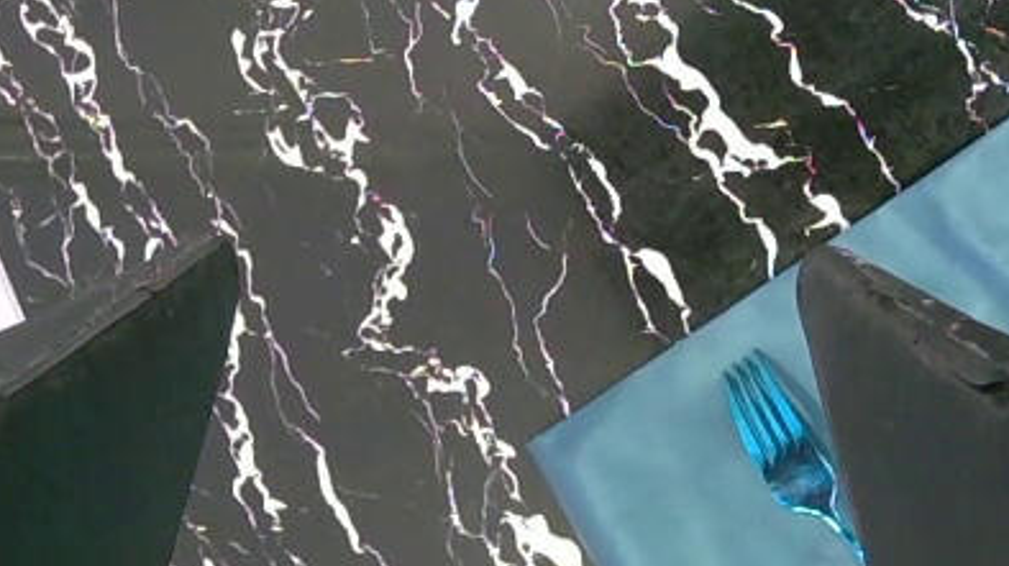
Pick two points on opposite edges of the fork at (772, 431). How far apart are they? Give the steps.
Real span ≈ 6.8 cm
Edges: (732, 365), (835, 531)
Span in pixels = √((835 - 732)² + (531 - 365)²) = 195 px
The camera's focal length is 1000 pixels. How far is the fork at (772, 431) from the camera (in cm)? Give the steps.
Depth = focal length × real span / span in pixels = 1000 × 6.8 / 195 = 34.9 cm
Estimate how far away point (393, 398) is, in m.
0.45
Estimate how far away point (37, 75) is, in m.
0.56
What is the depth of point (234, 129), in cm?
49.5
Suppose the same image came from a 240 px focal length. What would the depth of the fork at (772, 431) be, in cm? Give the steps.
Depth = focal length × real span / span in pixels = 240 × 6.8 / 195 = 8.4 cm
